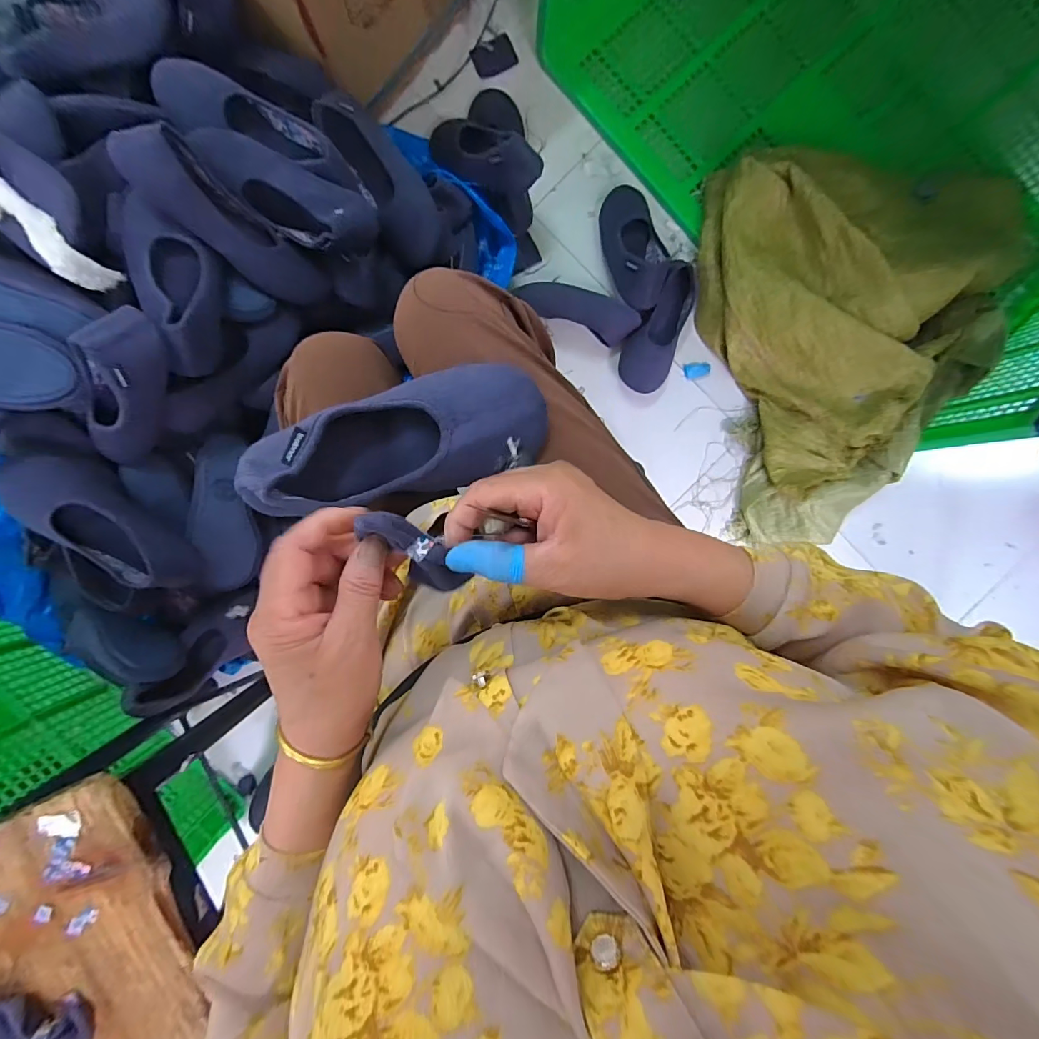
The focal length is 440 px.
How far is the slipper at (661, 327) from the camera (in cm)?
84.1
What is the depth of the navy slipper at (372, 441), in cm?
36.9
